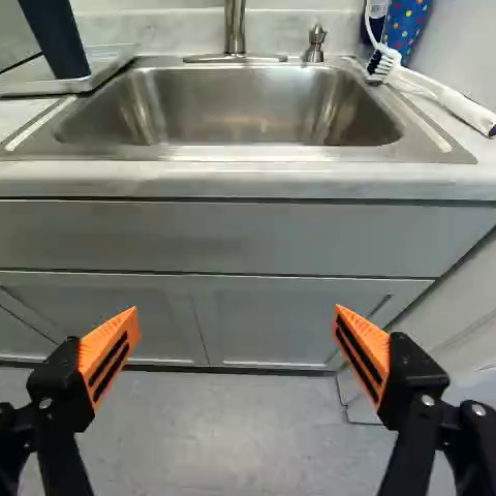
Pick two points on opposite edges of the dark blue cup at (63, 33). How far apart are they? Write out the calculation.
Real span ≈ 7.6 cm
Opposite edges: (39, 44), (77, 27)
Apparent span = sqrt((77 - 39)^2 + (44 - 27)^2) = 42 px
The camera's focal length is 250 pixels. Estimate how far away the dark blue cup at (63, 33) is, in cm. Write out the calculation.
Depth = focal length * real span / apparent span = 250 * 7.6 / 42 = 45.2 cm
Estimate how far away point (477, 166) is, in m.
0.289
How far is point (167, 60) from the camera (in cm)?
63.5
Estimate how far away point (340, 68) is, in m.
0.579
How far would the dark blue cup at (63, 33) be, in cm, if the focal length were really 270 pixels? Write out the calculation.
Depth = focal length * real span / apparent span = 270 * 7.6 / 42 = 48.9 cm
